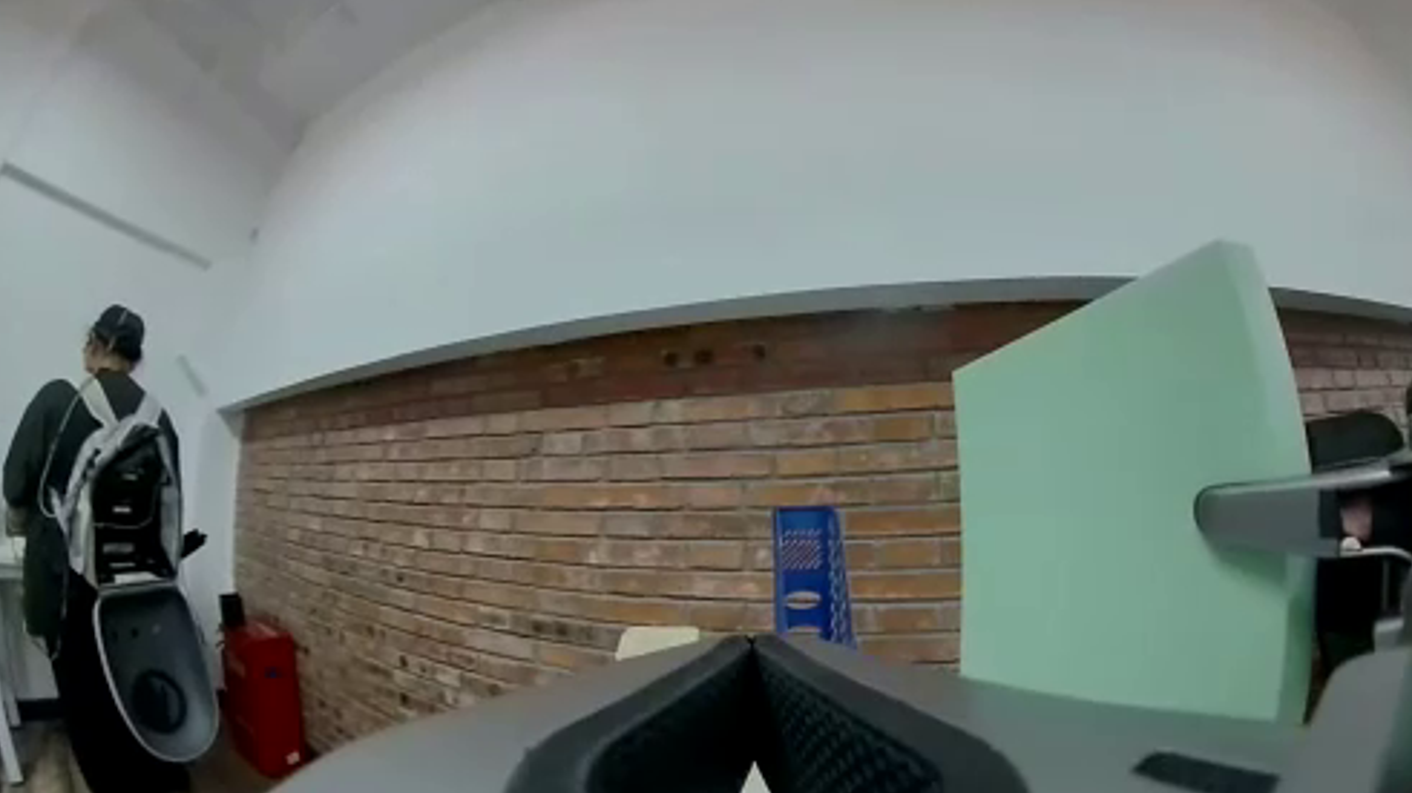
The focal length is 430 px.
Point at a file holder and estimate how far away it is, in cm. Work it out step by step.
Pixel: (812, 570)
Opposite edges: (776, 577), (848, 575)
Apparent span = sqrt((848 - 776)^2 + (577 - 575)^2) = 72 px
Actual span ≈ 10.2 cm
Depth = focal length * actual span / apparent span = 430 * 10.2 / 72 = 60.9 cm
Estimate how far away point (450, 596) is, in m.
0.90
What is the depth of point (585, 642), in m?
0.81
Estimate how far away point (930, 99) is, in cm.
71.7
